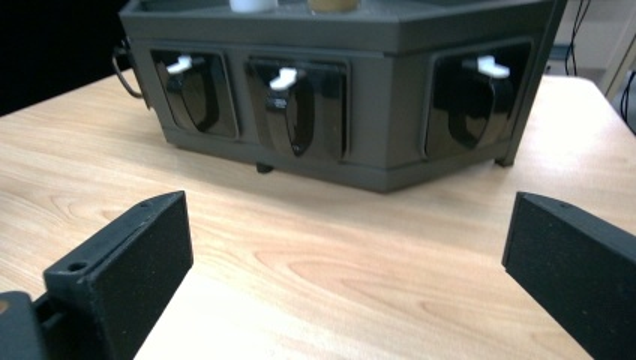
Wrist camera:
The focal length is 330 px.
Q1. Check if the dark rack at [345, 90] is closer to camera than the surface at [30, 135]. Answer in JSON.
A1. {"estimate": true}

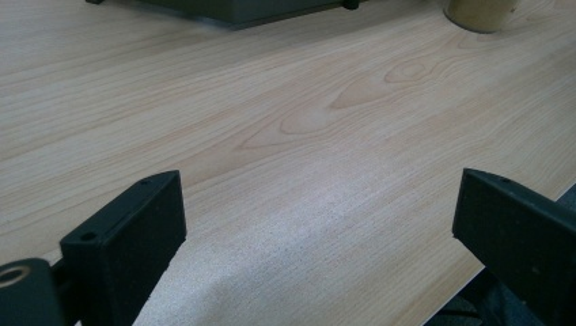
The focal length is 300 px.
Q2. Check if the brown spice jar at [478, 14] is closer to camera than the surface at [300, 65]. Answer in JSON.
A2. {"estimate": false}

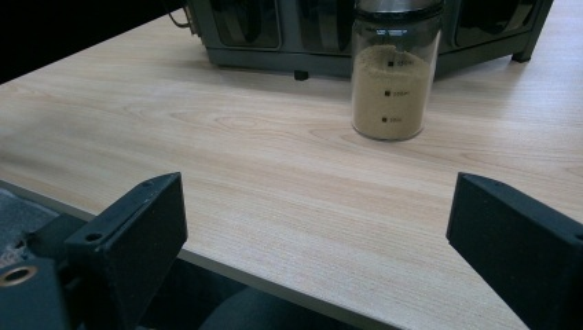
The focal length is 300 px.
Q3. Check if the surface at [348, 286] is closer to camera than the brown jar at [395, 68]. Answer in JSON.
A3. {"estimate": true}

